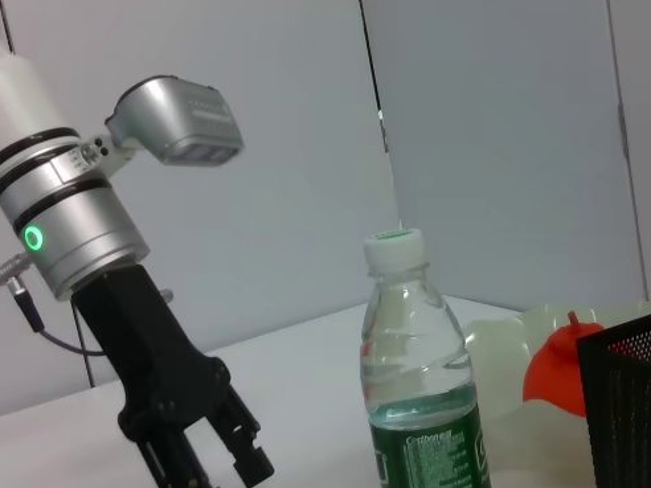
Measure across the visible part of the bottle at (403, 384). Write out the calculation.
Actual span ≈ 5.8 cm
Edges: (363, 392), (473, 373)
Apparent span = √((473 − 363)² + (392 − 373)²) = 112 px
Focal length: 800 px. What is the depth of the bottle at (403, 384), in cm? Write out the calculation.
Distance from the camera = focal length × actual span ÷ apparent span = 800 × 5.8 ÷ 112 = 41.4 cm
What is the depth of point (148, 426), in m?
0.444
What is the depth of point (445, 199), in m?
0.948
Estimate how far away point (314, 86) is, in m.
0.982
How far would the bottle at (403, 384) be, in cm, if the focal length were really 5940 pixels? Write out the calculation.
Distance from the camera = focal length × actual span ÷ apparent span = 5940 × 5.8 ÷ 112 = 307.6 cm
